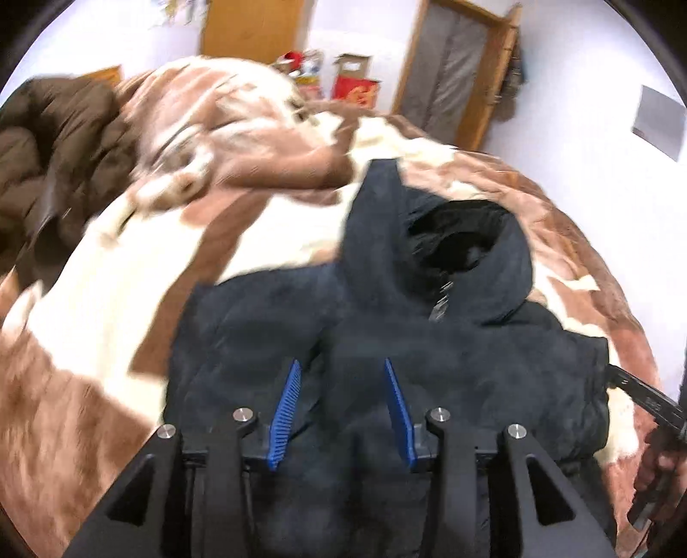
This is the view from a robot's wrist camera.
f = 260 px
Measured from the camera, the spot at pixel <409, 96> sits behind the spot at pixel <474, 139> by 45.9cm.
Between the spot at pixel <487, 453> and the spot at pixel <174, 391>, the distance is 19.5cm.
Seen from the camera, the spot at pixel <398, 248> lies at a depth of 28.2cm.
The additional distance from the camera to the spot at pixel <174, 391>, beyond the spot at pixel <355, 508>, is 2.2cm.
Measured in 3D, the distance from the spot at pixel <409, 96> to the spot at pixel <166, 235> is 282.7cm.
